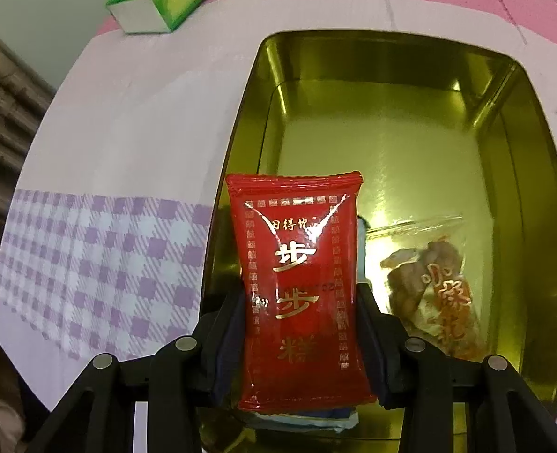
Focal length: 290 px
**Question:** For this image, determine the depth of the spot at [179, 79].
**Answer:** 21.8 centimetres

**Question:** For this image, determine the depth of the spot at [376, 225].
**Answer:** 15.6 centimetres

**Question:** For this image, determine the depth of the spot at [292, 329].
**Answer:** 11.2 centimetres

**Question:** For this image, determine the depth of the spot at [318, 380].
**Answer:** 11.2 centimetres

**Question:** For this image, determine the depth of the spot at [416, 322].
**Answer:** 11.9 centimetres

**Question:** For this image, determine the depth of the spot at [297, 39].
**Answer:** 15.0 centimetres

